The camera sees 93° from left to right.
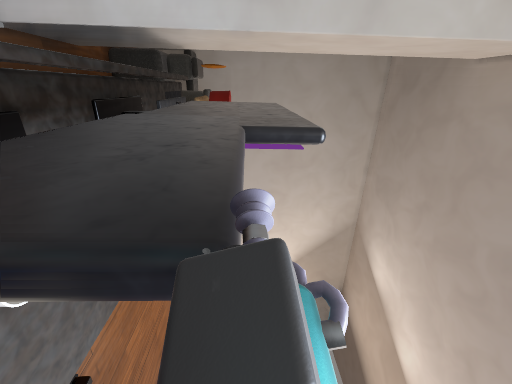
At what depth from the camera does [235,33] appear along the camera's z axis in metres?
1.264

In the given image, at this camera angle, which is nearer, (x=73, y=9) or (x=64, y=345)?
(x=64, y=345)

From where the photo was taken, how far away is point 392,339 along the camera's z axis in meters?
3.024

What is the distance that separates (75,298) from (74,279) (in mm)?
15

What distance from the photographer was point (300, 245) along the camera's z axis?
4.185 meters

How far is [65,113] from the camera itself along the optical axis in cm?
65.2

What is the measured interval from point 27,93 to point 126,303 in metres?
2.680

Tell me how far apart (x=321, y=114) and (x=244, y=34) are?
228.5 centimetres

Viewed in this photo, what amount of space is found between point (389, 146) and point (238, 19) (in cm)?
265.8

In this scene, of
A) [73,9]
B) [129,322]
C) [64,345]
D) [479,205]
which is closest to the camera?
[64,345]

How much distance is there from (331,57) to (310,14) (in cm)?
217.5

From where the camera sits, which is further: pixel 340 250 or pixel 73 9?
pixel 340 250

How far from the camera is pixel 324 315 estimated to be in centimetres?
486.7

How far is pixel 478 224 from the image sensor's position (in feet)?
6.306

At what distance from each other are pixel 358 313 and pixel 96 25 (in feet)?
15.051

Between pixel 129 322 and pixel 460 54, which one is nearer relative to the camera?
pixel 460 54

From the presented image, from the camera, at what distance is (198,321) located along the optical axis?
0.180ft

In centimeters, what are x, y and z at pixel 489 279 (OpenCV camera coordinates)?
(174.8, 65.5, 183.1)

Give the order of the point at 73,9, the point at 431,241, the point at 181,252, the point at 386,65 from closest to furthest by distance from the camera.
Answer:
the point at 181,252 < the point at 73,9 < the point at 431,241 < the point at 386,65

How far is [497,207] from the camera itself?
1778mm

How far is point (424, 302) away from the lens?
2.492 meters

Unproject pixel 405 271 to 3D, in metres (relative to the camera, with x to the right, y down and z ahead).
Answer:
(1.706, 0.907, 2.792)

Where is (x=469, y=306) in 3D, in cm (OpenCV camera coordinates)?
(173.8, 93.2, 199.2)
